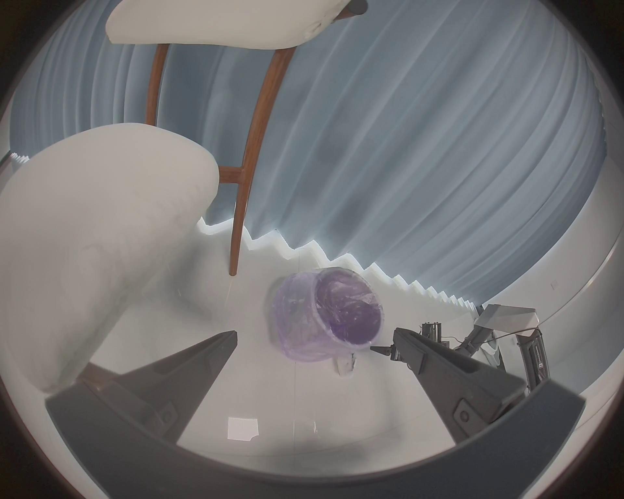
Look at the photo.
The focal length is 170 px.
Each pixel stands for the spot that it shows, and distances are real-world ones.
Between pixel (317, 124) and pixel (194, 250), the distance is 62.7 centimeters.
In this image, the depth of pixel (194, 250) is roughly 57.7 centimeters.
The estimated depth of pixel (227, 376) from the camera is 37.0 centimeters.
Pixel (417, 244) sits 80.4 centimeters from the camera.
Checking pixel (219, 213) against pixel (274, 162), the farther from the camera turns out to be pixel (219, 213).
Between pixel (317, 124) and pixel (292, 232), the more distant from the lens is pixel (292, 232).
